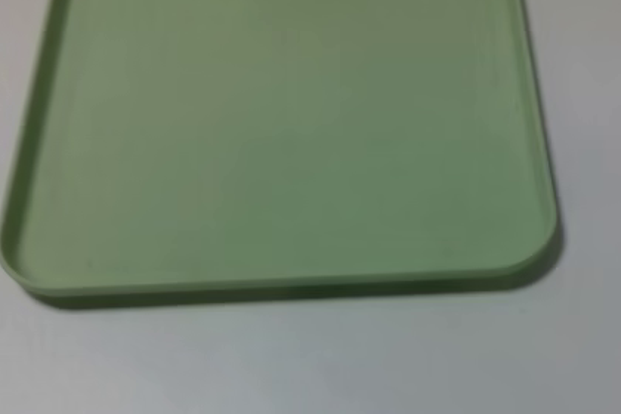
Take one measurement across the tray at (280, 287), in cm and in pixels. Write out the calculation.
True size ≈ 27.2 cm
Edge pixels: (22, 122), (543, 122)
Size in the image = 543 − 22 = 521 px
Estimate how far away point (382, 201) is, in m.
0.448
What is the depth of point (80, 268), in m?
0.433
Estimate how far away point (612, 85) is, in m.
0.487
